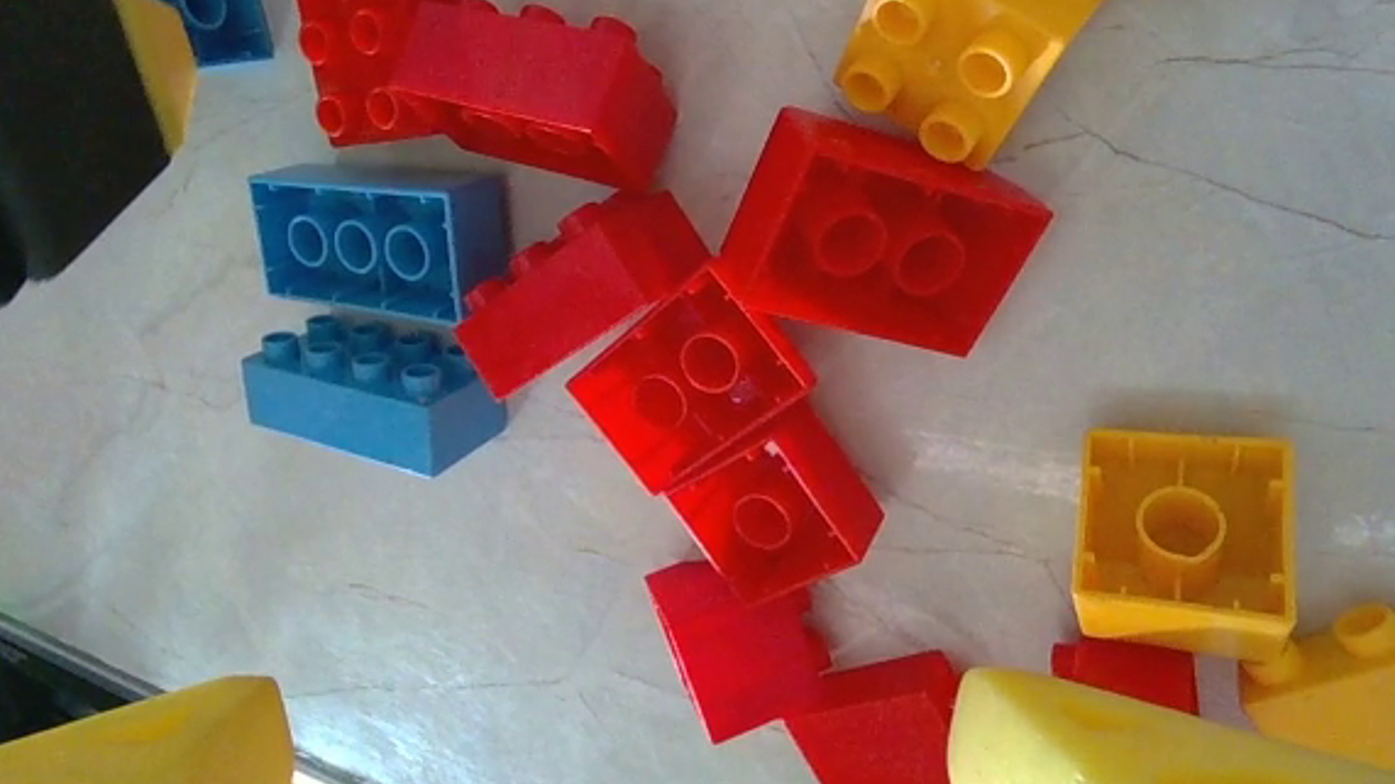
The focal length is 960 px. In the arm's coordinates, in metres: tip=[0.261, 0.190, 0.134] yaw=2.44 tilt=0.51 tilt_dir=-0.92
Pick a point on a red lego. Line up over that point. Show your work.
Red lego: at (861, 235)
Where the gripper would land: (903, 347)
Offset right in the picture ~ -0.005 m
Offset up in the picture ~ 0.027 m
Picture right, in the arm's axes = (cos(yaw), sin(yaw)) = (cos(2.44), sin(2.44)) = (-0.764, 0.645)
Picture up, in the arm's axes = (-sin(yaw), cos(yaw)) = (-0.645, -0.764)
Move = offset right * picture right + offset up * picture up = -0.005 * (-0.764, 0.645) + 0.027 * (-0.645, -0.764) = (-0.014, -0.024) m
Goal = tip + move = (0.261, 0.190) + (-0.014, -0.024) = (0.247, 0.166) m
Length of the move = sqrt((-0.014)**2 + (-0.024)**2) = 0.028 m
Lined up already (within 0.02 m)? 0.028 >= 0.02, so no
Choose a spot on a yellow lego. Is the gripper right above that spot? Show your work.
Yellow lego: at (980, 3)
Where the gripper would land: (903, 347)
Offset right in the picture ~ 0.011 m
Offset up in the picture ~ 0.066 m
Picture right, in the arm's axes = (cos(yaw), sin(yaw)) = (cos(2.44), sin(2.44)) = (-0.764, 0.645)
Picture up, in the arm's axes = (-sin(yaw), cos(yaw)) = (-0.645, -0.764)
Move = offset right * picture right + offset up * picture up = 0.011 * (-0.764, 0.645) + 0.066 * (-0.645, -0.764) = (-0.051, -0.043) m
Goal = tip + move = (0.261, 0.190) + (-0.051, -0.043) = (0.210, 0.147) m
Length of the move = sqrt((-0.051)**2 + (-0.043)**2) = 0.067 m
Lined up (within 0.02 m)? 0.067 >= 0.02, so no
